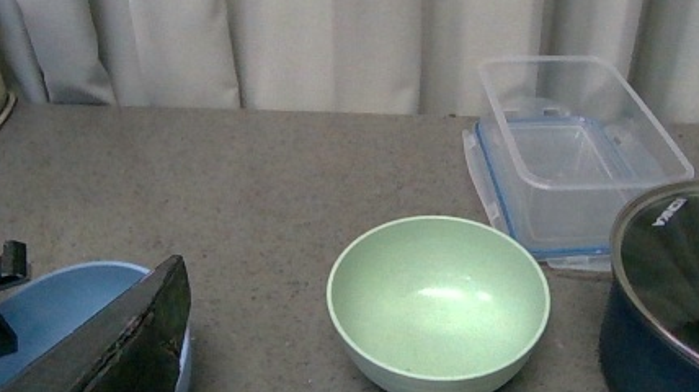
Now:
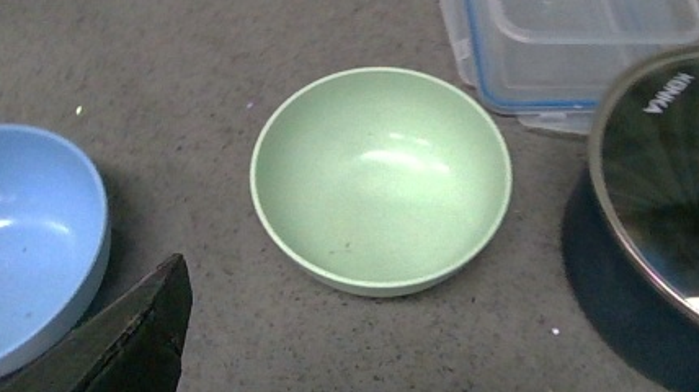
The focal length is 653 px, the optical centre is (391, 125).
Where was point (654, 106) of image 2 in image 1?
[659, 221]
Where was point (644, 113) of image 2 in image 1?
[654, 232]
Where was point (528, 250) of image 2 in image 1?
[571, 372]
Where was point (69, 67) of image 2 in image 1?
[156, 238]
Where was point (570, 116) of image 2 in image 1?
[593, 260]
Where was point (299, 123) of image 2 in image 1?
[364, 261]
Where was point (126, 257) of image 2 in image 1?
[209, 387]
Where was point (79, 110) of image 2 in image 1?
hidden
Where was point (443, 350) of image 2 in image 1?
out of view
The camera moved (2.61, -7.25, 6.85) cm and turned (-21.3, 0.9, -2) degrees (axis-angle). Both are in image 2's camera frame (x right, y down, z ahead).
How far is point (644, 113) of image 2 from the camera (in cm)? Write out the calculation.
Match in image 1: (654, 232)
Lens distortion: small
With the camera's turn undone = (654, 232) rotated by (21.3, -0.9, 2) degrees = (644, -5)
Parallax in y = -5 - 113 = -118 px
Pixels from centre = -5 - 125 = -130 px
Depth = (focal length * move down - pixels from centre * move ahead) / parallax = (653 * (-7.25) - (-130) * 6.85) / (-118) = (-4734.25 - (-890.5)) / (-118) = -3843.75 / (-118) = 32.6 cm
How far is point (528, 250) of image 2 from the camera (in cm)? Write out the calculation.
Match in image 1: (571, 372)
Lens distortion: small
With the camera's turn undone = (571, 372) rotated by (21.3, -0.9, 2) degrees = (544, 123)
Parallax in y = 123 - 250 = -127 px
Pixels from centre = 123 - 125 = -2 px
Depth = (focal length * move down - pixels from centre * move ahead) / parallax = (653 * (-7.25) - (-2) * 6.85) / (-127) = (-4734.25 - (-13.7)) / (-127) = -4720.55 / (-127) = 37.2 cm
